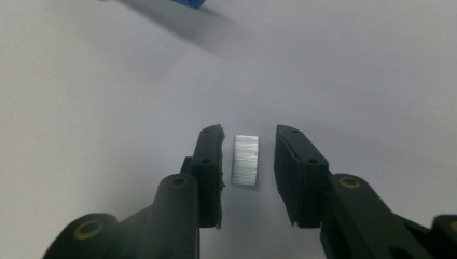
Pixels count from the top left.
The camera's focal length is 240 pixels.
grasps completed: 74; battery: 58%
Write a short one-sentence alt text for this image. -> A gripper's two dark jaws sit on either side of a small silvery block on a pale surface.
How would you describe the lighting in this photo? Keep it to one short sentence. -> The lighting is dim and soft, with faint shadows on the pale surface.
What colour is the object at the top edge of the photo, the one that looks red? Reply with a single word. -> Blue
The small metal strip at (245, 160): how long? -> close to 24 mm
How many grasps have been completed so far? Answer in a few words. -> 74 grasps
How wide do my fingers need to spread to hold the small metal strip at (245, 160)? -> My estimate is 12 mm.
